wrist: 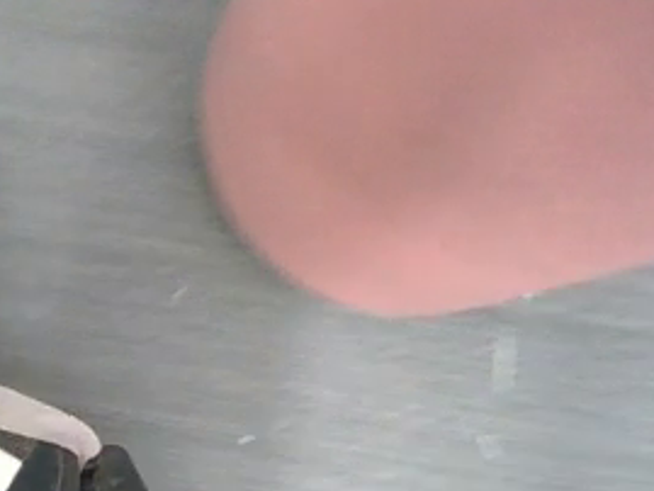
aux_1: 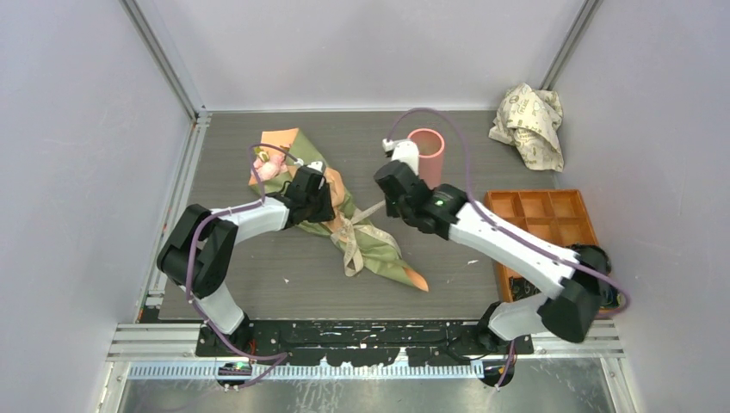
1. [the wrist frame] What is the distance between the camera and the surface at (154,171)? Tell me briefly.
Roughly 33.7 centimetres from the viewpoint.
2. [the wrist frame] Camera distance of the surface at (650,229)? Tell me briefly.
Looks like 18.7 centimetres.
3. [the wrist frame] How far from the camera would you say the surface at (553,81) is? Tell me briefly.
The camera is 15.3 centimetres from the surface at (553,81).
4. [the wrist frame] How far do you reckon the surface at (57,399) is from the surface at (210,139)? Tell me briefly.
My estimate is 9.5 centimetres.
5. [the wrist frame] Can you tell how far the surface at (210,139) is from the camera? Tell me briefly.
About 32.2 centimetres from the camera.
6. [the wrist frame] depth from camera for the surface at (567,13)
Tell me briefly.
14.0 centimetres or so.
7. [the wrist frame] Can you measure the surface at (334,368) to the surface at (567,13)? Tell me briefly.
They're about 21.5 centimetres apart.
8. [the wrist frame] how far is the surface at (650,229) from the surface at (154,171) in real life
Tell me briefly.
Approximately 18.6 centimetres.
